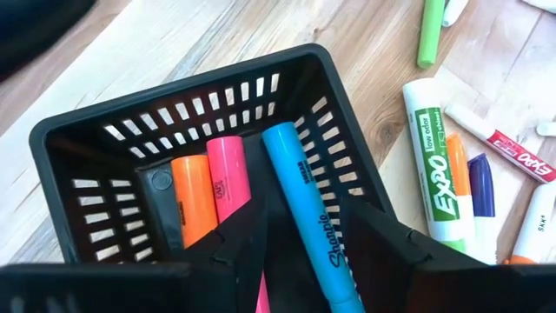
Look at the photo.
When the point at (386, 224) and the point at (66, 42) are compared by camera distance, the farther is the point at (66, 42).
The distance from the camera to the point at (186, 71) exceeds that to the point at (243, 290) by ninety-two millimetres.
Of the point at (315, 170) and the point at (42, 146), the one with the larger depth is the point at (315, 170).
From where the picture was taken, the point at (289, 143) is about one hundred thirty-five millimetres away.
